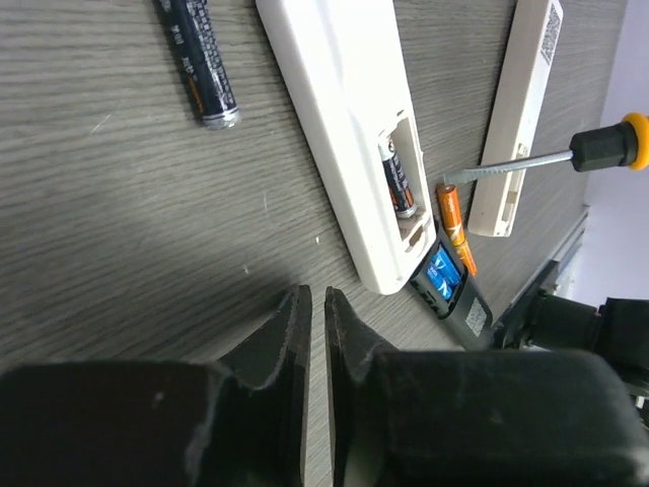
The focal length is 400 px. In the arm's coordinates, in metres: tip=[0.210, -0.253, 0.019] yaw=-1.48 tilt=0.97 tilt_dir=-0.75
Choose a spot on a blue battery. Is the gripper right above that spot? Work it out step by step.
Blue battery: at (442, 261)
Going straight down, the gripper lands at: (301, 288)
Error right in the image ~ 0.098 m
Error up in the image ~ -0.012 m (measured parallel to the ground, though from here the point appears above the landing spot)
Image right, in the arm's axes = (cos(yaw), sin(yaw)) = (cos(-1.48), sin(-1.48)) = (0.091, -0.996)
Image up, in the arm's axes = (-sin(yaw), cos(yaw)) = (0.996, 0.091)
Move = error right * image right + error up * image up = 0.098 * (0.091, -0.996) + (-0.012) * (0.996, 0.091) = (-0.003, -0.099) m
Target = tip + move = (0.210, -0.253) + (-0.003, -0.099) = (0.207, -0.352) m
Distance to move = sqrt((-0.003)**2 + (-0.099)**2) = 0.099 m
Lined up (within 0.02 m)? 0.099 >= 0.02, so no
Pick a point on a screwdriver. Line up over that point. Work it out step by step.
Screwdriver: at (621, 144)
Going straight down, the gripper lands at: (301, 288)
Error right in the image ~ 0.062 m
Error up in the image ~ 0.056 m
Image right, in the arm's axes = (cos(yaw), sin(yaw)) = (cos(-1.48), sin(-1.48)) = (0.091, -0.996)
Image up, in the arm's axes = (-sin(yaw), cos(yaw)) = (0.996, 0.091)
Move = error right * image right + error up * image up = 0.062 * (0.091, -0.996) + 0.056 * (0.996, 0.091) = (0.061, -0.057) m
Target = tip + move = (0.210, -0.253) + (0.061, -0.057) = (0.271, -0.310) m
Distance to move = sqrt(0.061**2 + (-0.057)**2) = 0.083 m
Lined up before moving (within 0.02 m)? 0.083 >= 0.02, so no
